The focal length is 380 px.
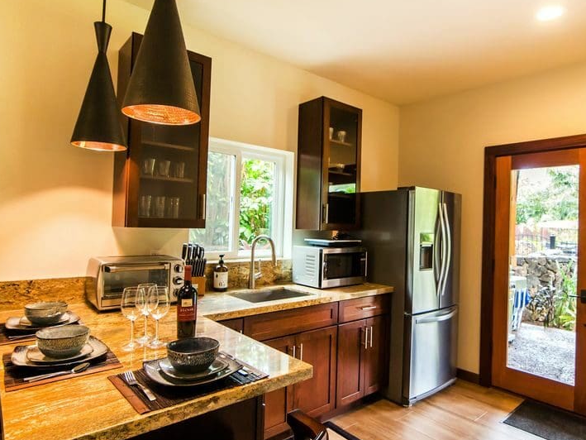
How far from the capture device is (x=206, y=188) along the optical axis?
2.45 m

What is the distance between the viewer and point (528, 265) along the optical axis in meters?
3.15

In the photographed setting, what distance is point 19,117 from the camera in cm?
213

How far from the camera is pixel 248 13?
2.52 m

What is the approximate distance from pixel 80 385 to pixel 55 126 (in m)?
1.61

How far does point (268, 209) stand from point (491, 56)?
214 cm

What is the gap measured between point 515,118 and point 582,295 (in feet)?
5.12

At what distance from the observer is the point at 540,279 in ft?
10.1

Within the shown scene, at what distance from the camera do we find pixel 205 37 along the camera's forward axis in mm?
2805

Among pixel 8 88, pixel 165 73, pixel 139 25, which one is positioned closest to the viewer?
pixel 165 73

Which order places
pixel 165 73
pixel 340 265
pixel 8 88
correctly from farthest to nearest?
pixel 340 265
pixel 8 88
pixel 165 73

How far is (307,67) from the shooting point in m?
3.33

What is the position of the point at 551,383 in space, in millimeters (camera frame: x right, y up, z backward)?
(2093, -1321, -2962)

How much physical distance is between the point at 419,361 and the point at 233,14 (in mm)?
2895

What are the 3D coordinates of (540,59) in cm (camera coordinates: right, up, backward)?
(194, 125, -292)

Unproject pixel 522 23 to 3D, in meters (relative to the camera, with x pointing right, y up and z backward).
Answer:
(1.49, 1.27, -2.43)

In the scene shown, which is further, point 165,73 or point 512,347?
point 512,347

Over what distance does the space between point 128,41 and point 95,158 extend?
70 centimetres

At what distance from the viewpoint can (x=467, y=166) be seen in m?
3.58

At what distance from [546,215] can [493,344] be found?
1218 millimetres

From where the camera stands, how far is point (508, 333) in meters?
3.23

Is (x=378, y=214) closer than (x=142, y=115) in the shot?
No

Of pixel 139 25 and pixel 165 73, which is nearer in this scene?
pixel 165 73
